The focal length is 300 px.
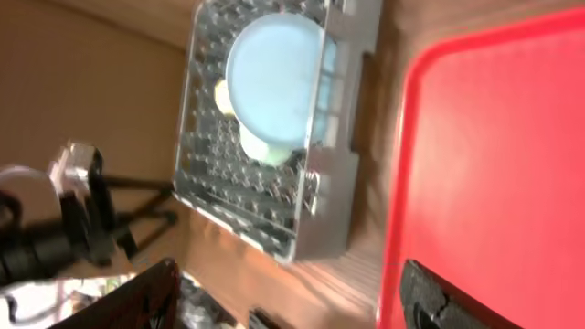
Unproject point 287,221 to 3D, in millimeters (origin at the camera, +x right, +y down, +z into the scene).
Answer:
(-4, 105, 537)

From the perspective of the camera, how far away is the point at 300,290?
530mm

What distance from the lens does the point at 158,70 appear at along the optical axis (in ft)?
2.846

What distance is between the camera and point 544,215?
28.0 centimetres

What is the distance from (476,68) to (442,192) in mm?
147

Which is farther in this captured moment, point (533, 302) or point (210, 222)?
point (210, 222)

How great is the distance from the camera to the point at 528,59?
11.73 inches

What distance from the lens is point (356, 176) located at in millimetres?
451

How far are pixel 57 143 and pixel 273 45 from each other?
641 millimetres

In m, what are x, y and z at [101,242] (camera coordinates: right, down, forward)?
(-0.182, 0.077, 0.284)

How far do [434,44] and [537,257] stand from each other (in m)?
0.256

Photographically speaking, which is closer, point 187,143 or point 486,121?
point 486,121

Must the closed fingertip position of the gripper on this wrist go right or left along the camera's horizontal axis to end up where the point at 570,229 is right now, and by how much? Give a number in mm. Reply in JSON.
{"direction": "right", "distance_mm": 254}

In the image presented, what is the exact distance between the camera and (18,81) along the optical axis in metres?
0.685

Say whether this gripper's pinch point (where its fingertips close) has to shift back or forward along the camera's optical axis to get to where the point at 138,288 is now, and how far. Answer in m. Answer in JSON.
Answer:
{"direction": "back", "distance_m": 0.024}

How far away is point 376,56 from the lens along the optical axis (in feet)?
1.447

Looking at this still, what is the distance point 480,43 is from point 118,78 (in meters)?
0.840

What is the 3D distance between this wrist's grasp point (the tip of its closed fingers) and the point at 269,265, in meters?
0.538

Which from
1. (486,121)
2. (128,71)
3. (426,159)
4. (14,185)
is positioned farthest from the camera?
(128,71)

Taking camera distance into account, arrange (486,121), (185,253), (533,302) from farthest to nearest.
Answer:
(185,253) > (486,121) > (533,302)

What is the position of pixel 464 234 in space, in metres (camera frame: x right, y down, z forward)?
(0.197, 0.080, 0.331)

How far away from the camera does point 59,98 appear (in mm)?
729

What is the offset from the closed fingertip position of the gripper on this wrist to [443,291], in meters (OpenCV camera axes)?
(0.037, -0.004, -0.025)

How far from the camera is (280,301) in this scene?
57.0 cm

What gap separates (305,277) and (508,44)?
0.438 metres

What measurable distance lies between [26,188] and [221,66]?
525 millimetres
